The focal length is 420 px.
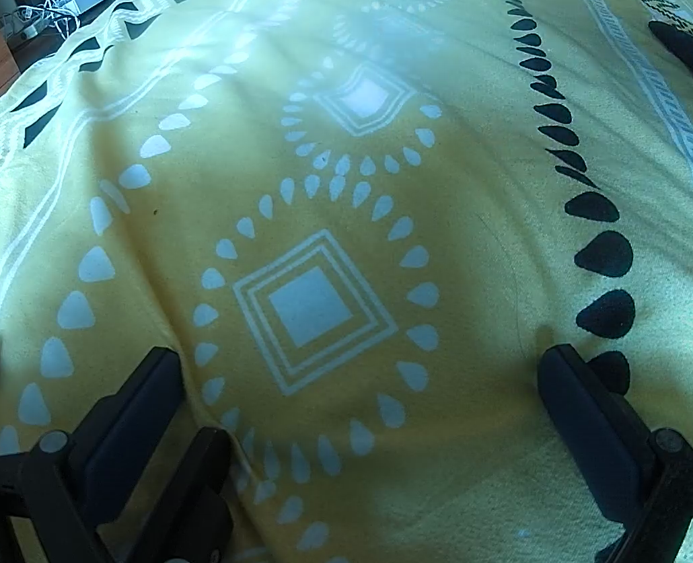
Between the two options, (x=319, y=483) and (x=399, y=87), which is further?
(x=399, y=87)

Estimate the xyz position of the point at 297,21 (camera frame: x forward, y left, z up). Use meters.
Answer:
(0.224, 0.031, 0.162)

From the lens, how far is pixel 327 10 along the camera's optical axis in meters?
0.23

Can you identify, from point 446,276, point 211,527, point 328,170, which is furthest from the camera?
point 328,170

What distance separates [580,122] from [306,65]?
133 millimetres

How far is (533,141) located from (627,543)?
0.464ft

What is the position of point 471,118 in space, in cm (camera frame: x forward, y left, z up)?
(15.3, -5.0, 6.5)

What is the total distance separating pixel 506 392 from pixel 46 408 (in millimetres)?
129

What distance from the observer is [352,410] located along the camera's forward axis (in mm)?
94

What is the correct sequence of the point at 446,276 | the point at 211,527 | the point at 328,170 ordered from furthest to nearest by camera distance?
1. the point at 328,170
2. the point at 446,276
3. the point at 211,527

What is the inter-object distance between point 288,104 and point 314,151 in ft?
0.12

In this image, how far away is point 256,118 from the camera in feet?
0.52

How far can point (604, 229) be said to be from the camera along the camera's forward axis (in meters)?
0.12

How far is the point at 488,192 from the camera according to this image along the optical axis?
0.418ft

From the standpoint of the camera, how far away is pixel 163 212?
0.13 meters

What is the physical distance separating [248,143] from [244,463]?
4.47 inches

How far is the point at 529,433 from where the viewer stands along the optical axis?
0.09 m

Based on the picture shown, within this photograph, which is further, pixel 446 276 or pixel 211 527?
pixel 446 276

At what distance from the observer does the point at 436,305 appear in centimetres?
10.7

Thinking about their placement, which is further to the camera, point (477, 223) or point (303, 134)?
point (303, 134)

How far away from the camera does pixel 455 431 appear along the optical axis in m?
0.09

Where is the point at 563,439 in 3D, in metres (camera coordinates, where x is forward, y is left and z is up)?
(0.083, -0.050, -0.038)

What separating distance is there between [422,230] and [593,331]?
2.27 inches
